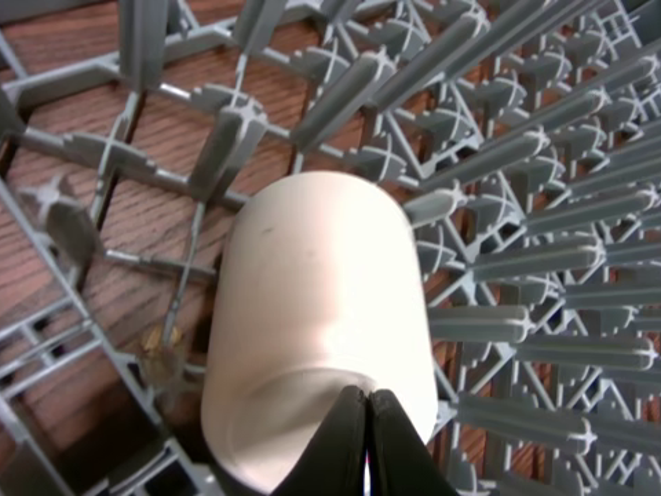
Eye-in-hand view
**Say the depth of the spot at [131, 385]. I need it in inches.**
~6.9 inches

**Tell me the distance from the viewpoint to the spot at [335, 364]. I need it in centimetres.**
~10.1 centimetres

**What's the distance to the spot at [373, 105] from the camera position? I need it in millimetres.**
~236 millimetres

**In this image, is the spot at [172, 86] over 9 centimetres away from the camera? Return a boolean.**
true

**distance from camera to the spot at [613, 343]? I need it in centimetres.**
~19.2 centimetres

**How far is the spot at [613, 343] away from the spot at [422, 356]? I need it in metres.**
~0.132 metres

